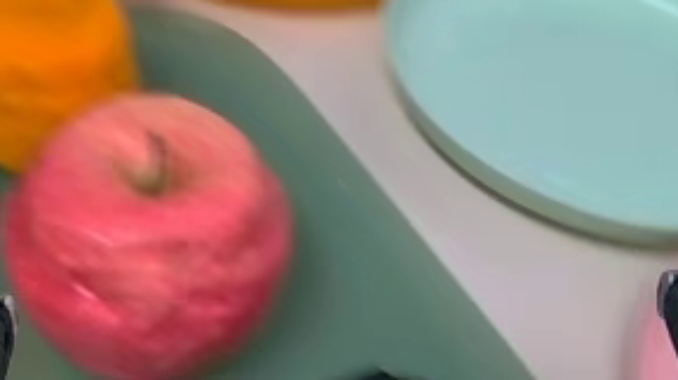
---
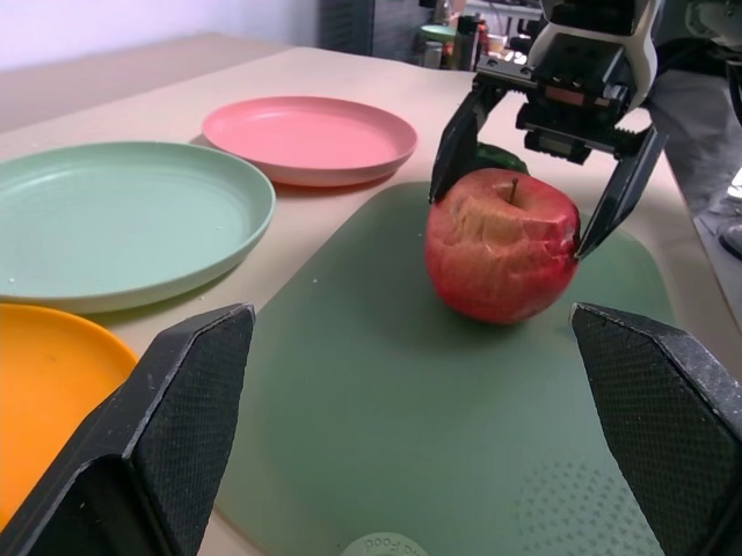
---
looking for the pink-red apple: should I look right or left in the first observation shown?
Left
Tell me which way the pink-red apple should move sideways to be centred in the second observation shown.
Left
